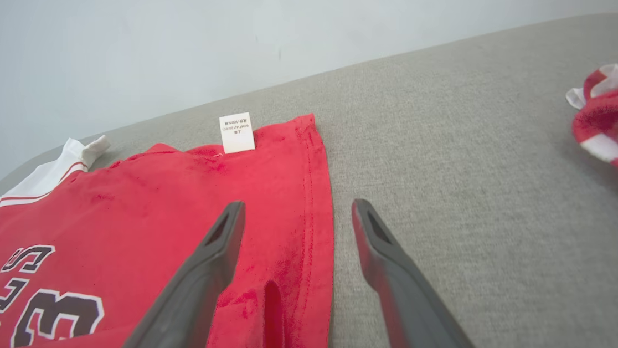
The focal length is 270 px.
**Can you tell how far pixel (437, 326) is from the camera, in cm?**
Estimated at 5.8 centimetres.

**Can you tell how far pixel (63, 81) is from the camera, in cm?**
Estimated at 61.8 centimetres.

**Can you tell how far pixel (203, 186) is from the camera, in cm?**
Estimated at 22.3 centimetres.

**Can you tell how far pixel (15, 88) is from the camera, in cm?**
Estimated at 63.5 centimetres.

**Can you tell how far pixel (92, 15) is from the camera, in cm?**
Estimated at 53.6 centimetres.

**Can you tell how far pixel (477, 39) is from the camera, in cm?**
Estimated at 33.6 centimetres.

